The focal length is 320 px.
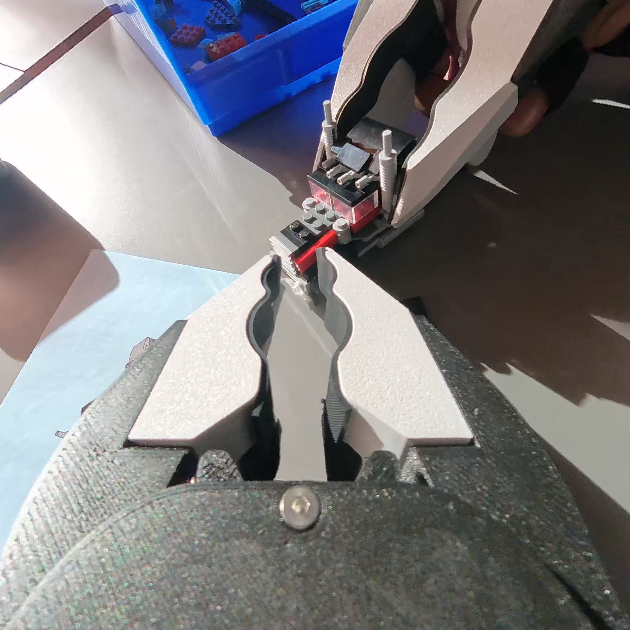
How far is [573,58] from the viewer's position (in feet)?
0.434

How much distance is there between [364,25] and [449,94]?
6.4 centimetres

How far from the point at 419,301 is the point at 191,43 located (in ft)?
0.998

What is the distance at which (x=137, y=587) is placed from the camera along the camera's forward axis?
4.5 cm

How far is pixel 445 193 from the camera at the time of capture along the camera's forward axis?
0.198 meters

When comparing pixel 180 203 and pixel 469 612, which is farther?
pixel 180 203

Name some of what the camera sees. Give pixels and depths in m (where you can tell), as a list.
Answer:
- thin red tile (312, 249)
- blue bin (281, 72): 0.196 m

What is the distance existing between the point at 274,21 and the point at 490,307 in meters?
0.312

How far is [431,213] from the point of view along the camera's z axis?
0.193 meters

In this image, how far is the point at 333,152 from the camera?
6.06 inches

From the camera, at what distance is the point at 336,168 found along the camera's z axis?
0.145 meters

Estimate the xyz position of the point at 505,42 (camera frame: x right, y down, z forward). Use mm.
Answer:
(69, -100, 113)

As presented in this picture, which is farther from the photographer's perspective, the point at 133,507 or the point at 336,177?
the point at 336,177

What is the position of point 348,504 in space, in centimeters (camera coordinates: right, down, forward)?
(0.5, 2.9, 5.4)

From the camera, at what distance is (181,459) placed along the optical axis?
0.204ft

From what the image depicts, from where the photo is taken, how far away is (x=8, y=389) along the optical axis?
16.9cm

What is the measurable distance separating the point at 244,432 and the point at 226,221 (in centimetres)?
16.0

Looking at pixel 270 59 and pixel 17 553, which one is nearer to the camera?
pixel 17 553
